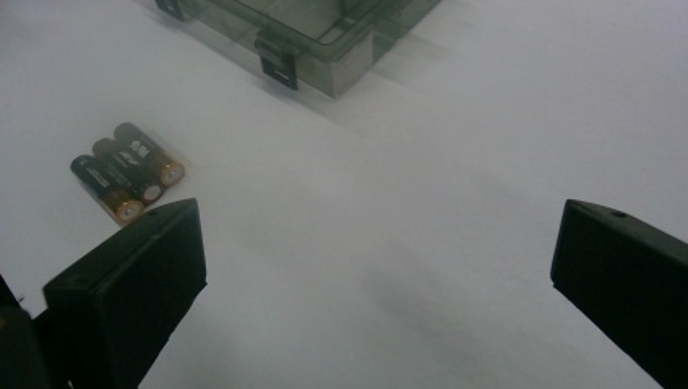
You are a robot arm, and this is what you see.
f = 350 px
[request] Set the gripper width for the pack: how wide is it in centimeters?
[reply] ~4.2 cm
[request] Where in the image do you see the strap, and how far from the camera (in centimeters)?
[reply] The camera can't see the strap from here.
